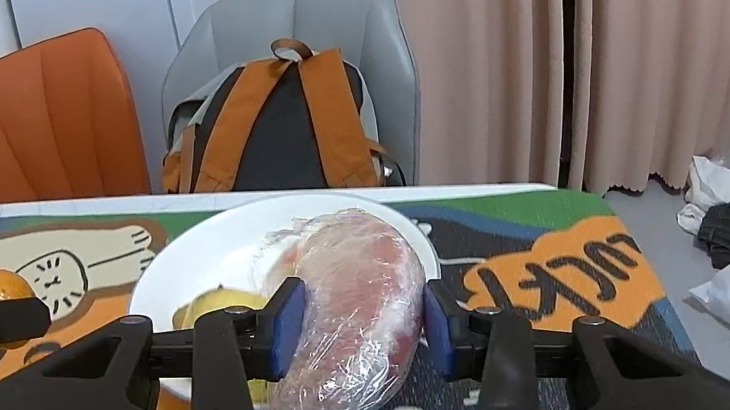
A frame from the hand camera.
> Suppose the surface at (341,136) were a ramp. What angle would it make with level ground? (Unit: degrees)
46
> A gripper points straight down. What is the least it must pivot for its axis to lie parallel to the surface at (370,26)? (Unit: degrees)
35
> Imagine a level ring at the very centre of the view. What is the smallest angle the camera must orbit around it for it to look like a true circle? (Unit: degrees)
58
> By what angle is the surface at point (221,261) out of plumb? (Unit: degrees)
62
